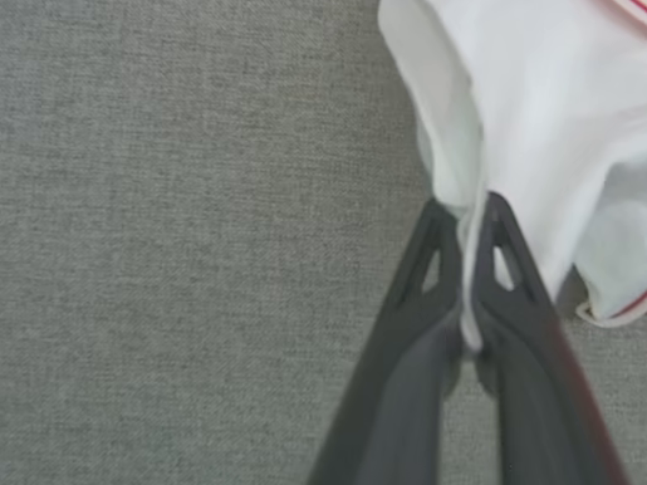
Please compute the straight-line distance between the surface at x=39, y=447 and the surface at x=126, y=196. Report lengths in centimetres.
about 6.6 cm
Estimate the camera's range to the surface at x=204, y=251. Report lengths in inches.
about 6.8 in
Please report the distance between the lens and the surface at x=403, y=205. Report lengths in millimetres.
about 172 mm
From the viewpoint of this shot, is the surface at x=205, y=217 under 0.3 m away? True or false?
true
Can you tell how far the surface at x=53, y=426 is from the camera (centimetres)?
about 17.4 cm
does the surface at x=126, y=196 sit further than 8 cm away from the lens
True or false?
true
